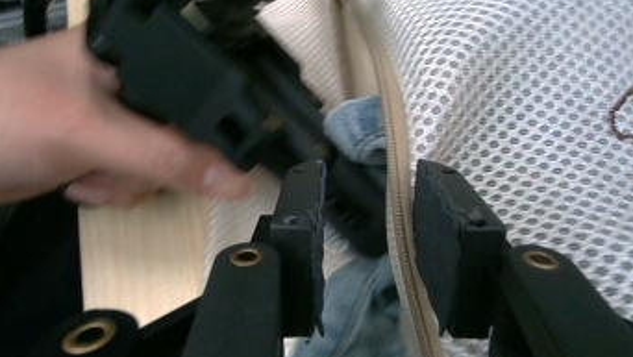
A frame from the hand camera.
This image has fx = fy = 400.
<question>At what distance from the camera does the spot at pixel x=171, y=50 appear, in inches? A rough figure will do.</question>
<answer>5 in.</answer>
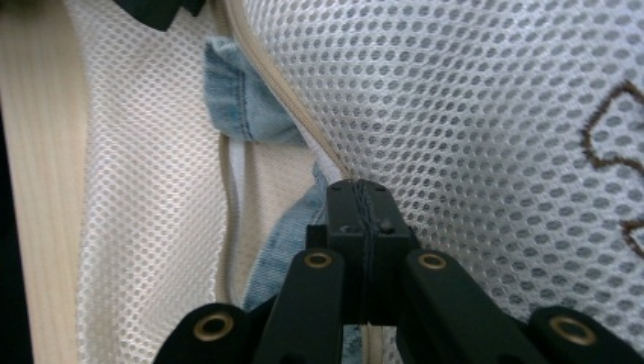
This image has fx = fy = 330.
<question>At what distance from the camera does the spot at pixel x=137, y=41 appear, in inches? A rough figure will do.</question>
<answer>7 in.</answer>
